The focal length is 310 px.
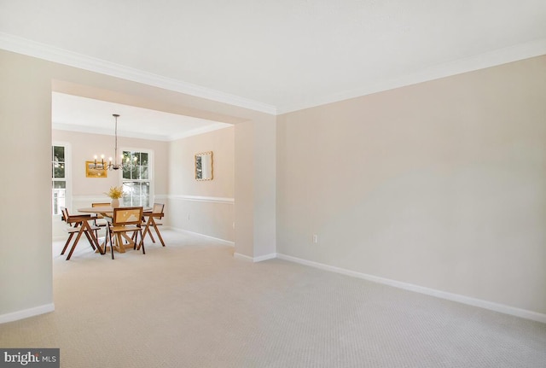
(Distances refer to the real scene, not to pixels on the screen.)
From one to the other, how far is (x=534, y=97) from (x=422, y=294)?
2136mm

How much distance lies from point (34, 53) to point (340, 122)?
10.8 feet

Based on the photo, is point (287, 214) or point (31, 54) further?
point (287, 214)

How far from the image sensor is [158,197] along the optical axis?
25.5 feet

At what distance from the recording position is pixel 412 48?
2738 millimetres

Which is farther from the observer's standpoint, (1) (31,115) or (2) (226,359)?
(1) (31,115)

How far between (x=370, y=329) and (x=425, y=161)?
184 centimetres

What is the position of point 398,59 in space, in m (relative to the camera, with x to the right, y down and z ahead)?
(1.23, -1.21, 2.98)

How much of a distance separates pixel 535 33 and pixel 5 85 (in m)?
4.38

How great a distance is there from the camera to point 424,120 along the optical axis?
3.30 m

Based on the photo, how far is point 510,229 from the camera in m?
2.78

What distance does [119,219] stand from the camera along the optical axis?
4.96m

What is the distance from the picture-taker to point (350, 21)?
7.54ft

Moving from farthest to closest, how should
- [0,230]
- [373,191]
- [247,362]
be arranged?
[373,191] > [0,230] > [247,362]

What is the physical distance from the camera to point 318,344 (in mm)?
2258

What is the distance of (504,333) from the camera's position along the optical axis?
242 centimetres

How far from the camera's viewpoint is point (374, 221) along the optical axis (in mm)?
3705

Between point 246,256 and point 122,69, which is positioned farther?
point 246,256

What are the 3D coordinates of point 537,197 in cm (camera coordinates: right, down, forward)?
(229, 12, 265)

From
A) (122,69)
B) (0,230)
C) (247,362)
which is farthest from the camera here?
(122,69)

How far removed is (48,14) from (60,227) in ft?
17.6

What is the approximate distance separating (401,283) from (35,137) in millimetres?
3962

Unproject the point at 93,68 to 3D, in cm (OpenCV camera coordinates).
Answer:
(-176, -113, 300)
